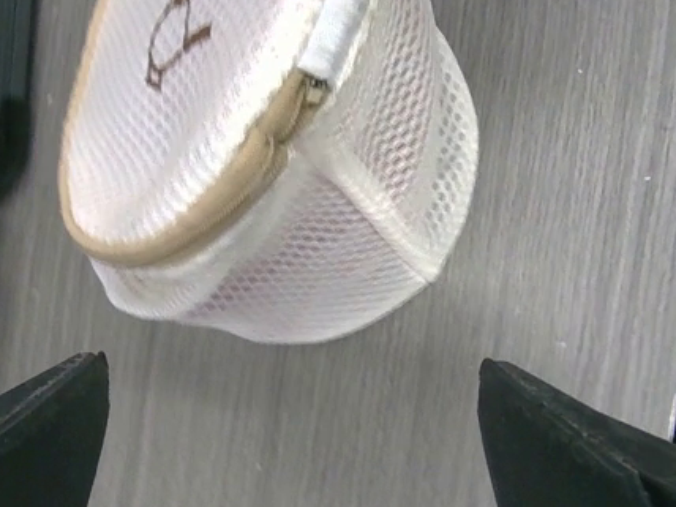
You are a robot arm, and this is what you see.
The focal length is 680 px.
Q1. Depth to the point at <569, 326>, please.
A1. The point at <569, 326> lies at roughly 0.288 metres from the camera.

Q2. How far away does the point at <452, 297> sit from the point where this was shot?
A2. The picture puts the point at <452, 297> at a depth of 0.297 metres.

Q3. Is the point at <231, 506> more than 0.72 metres from where the picture was taken?
A3. No.

Q4. Report the depth value at the point at <449, 413>.
A4. The point at <449, 413> appears at a camera distance of 0.292 metres.

Q5. Find the depth of the point at <499, 119>.
A5. The range from the camera to the point at <499, 119> is 0.301 metres.

Q6. How far does the camera sit from the point at <597, 106>?
A6. From the look of it, the point at <597, 106> is 0.295 metres from the camera.

